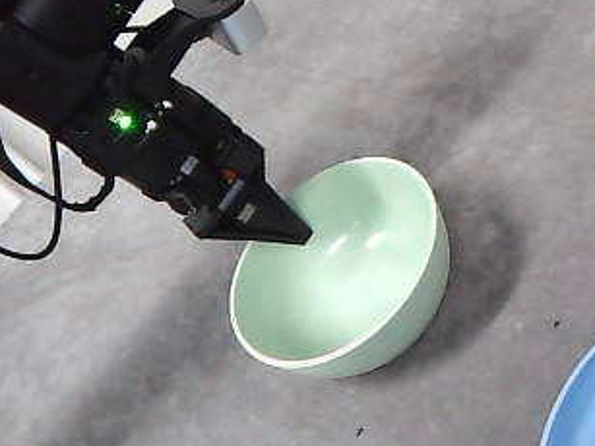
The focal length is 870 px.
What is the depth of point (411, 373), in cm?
48.1
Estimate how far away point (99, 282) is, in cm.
67.2
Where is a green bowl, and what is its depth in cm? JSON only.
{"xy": [345, 270], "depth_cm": 52.8}
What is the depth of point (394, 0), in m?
0.689
